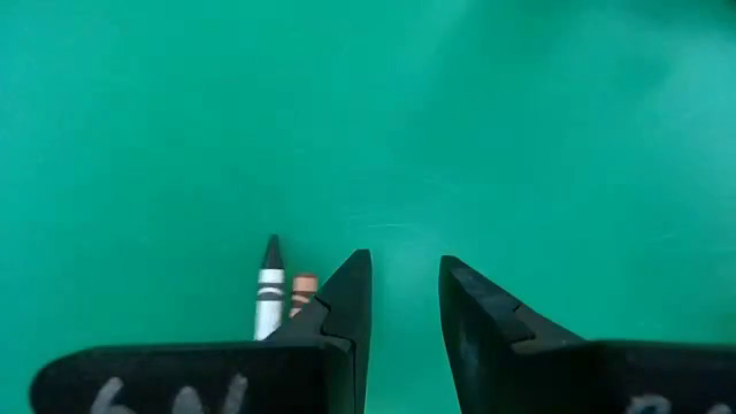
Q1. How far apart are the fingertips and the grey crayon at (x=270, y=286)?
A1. approximately 5.5 cm

